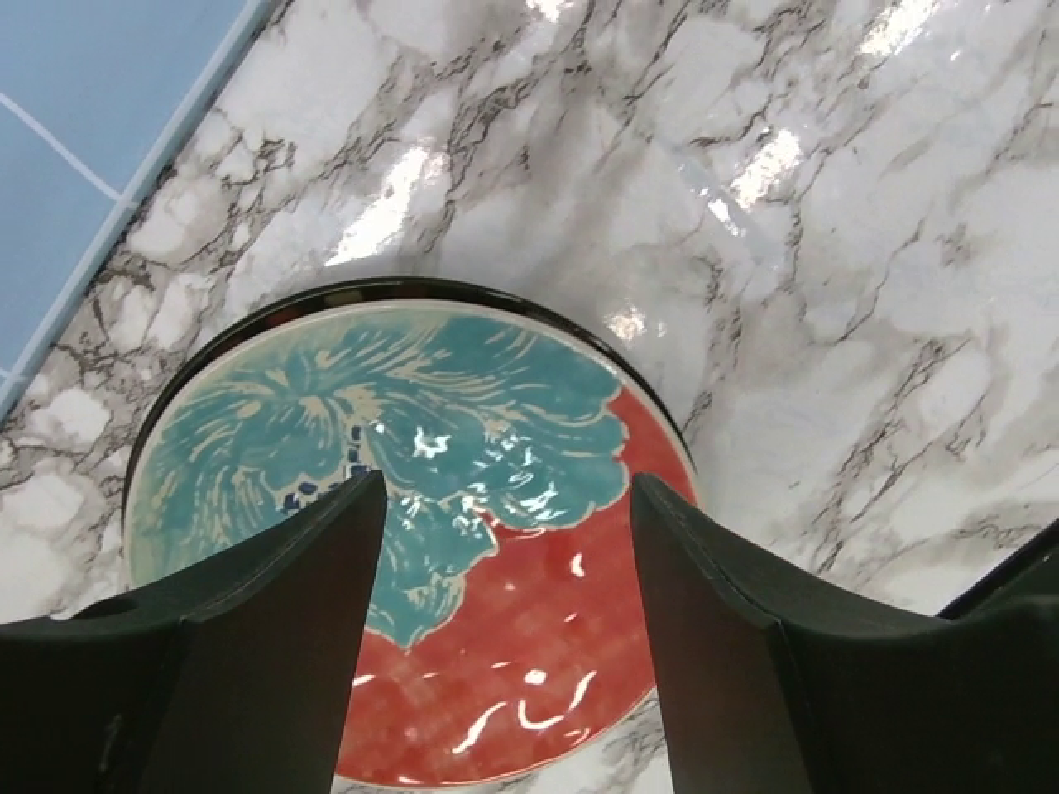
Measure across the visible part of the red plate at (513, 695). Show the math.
True size ~ 21.7 cm
Edges: (222, 334), (635, 706)
Size in the image = sqrt((635 - 222)**2 + (706 - 334)**2) = 556 px
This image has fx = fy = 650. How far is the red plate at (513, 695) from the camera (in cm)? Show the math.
Depth = focal length * true size / size in the image = 650 * 21.7 / 556 = 25.4 cm
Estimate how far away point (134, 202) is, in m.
0.22
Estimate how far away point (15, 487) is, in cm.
26.0
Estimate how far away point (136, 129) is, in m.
0.21
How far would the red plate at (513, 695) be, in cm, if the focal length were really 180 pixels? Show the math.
Depth = focal length * true size / size in the image = 180 * 21.7 / 556 = 7.0 cm
